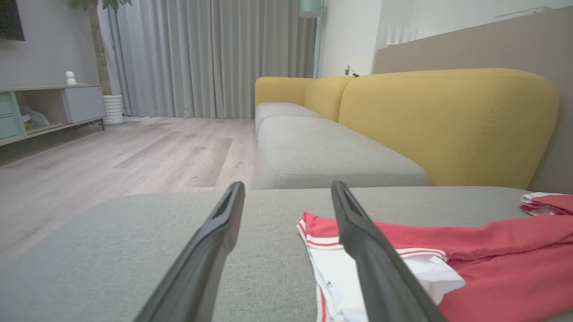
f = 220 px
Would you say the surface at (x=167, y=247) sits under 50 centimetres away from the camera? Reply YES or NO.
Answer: YES.
